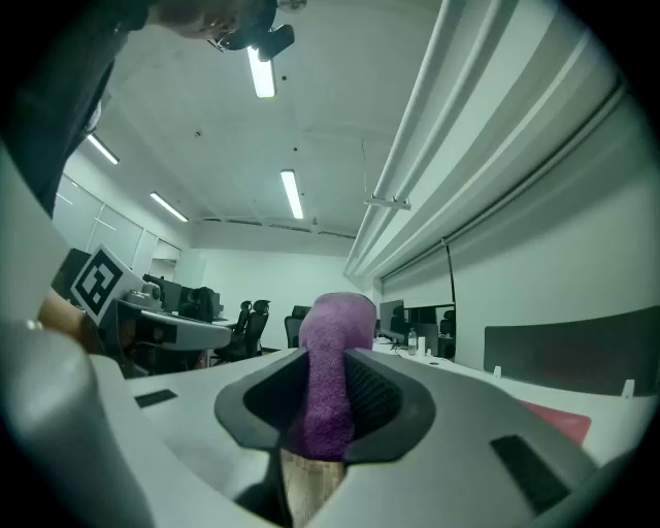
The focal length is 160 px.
**Camera-to-point [298, 294] range? (Unit: feet)**
11.6 feet.

**In this image, which is closer: point [382, 298] or point [361, 231]?**
Point [361, 231].

**Work out how far point [343, 375] is from the camera's viewpoint. (Unit: feet)**
0.3 feet.

